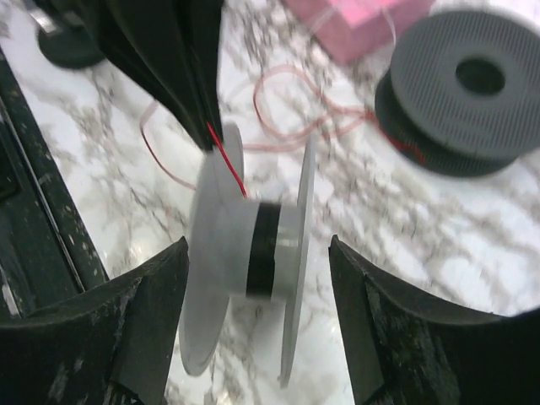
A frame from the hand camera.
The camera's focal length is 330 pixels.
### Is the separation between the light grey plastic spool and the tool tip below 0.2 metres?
yes

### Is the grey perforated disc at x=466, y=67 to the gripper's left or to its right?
right

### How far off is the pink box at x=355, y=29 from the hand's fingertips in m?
about 0.344 metres

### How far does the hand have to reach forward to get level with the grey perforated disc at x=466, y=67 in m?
about 0.288 metres

